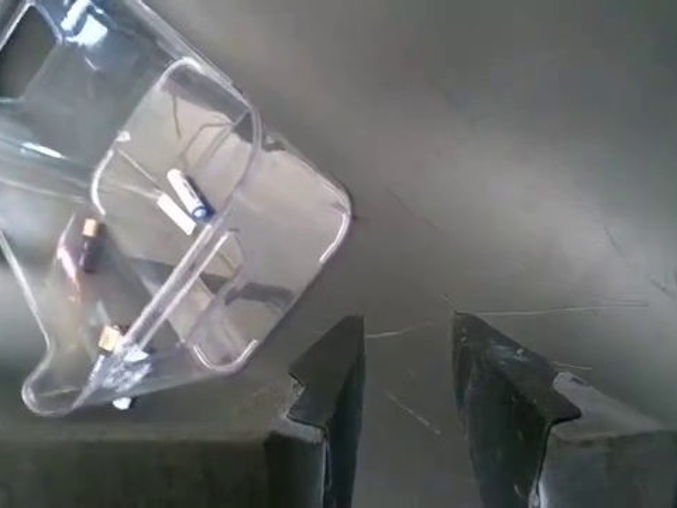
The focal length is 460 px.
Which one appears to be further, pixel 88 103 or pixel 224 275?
pixel 88 103

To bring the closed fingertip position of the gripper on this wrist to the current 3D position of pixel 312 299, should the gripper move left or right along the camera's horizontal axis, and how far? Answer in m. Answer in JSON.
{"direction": "left", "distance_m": 0.031}

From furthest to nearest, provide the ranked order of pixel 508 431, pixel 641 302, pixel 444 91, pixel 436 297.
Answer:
pixel 444 91
pixel 436 297
pixel 641 302
pixel 508 431

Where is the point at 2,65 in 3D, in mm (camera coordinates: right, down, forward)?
(-246, -138, 347)

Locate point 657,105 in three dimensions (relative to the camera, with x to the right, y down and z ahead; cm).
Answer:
(14.9, -6.9, 20.5)

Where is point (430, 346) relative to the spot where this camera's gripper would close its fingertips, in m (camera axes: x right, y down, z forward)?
(0.032, 0.028, 0.125)

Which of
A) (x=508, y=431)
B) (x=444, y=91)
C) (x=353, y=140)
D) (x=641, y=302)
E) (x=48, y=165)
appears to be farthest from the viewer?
(x=48, y=165)

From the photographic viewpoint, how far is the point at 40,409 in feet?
0.655

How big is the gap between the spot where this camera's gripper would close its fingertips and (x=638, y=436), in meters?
0.069

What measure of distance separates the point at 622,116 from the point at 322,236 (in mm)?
168

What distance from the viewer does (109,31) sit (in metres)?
0.356

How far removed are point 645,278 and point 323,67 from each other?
0.226 metres

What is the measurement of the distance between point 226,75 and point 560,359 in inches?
11.66

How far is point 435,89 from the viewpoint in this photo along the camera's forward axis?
0.859ft

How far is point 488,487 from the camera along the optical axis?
8.0 cm

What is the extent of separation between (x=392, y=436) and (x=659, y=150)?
0.187 m

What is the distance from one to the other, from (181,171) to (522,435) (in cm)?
32.7

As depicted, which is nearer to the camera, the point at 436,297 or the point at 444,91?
the point at 436,297

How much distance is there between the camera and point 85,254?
1.217 feet

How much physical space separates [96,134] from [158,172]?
69 millimetres

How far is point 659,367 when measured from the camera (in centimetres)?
18.5

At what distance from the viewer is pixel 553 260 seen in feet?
0.700

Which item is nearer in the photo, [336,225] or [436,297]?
[436,297]

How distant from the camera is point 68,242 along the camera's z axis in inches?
14.92

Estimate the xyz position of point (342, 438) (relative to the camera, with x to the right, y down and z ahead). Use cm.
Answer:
(0.1, 3.0, 7.5)

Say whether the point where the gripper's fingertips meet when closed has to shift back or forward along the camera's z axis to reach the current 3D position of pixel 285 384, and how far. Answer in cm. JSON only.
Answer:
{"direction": "back", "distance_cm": 3.6}

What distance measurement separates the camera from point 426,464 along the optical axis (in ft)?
0.729
